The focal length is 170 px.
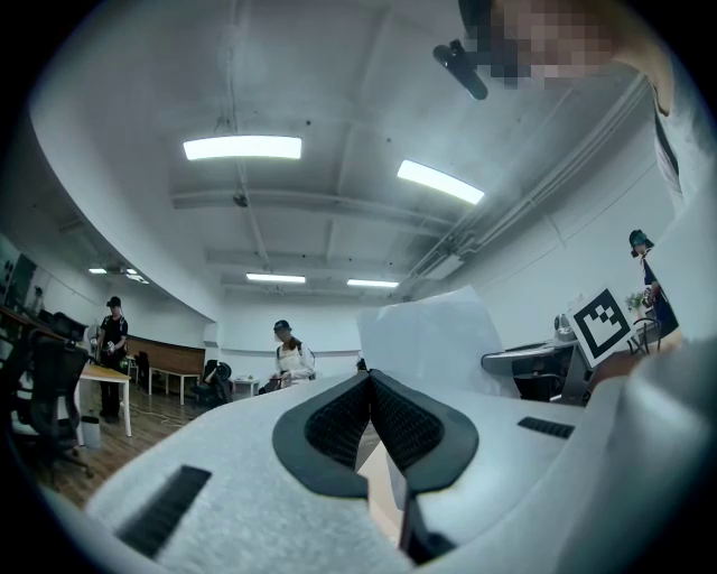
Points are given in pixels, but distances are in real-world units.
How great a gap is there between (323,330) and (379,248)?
2627mm

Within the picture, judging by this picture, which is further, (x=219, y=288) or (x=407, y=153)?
(x=219, y=288)

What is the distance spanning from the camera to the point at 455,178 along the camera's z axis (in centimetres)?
155.4

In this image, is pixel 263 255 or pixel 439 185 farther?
pixel 263 255

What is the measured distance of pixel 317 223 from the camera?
9.625 feet

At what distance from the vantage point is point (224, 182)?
1.893m

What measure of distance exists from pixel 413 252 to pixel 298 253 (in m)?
2.681

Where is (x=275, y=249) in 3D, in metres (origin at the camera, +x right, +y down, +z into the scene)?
(-1.919, -0.829, 3.353)

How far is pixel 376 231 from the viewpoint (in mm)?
3253

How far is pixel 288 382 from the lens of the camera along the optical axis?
151.4 cm

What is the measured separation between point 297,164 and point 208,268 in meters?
3.217

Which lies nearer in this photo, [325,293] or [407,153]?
[407,153]

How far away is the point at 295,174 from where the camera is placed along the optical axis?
6.917 ft

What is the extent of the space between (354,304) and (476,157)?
14.580 ft

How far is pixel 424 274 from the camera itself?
380.3 cm

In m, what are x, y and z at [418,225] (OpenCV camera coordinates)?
(1.014, -1.160, 2.978)

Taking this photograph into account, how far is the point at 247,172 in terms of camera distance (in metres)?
1.889
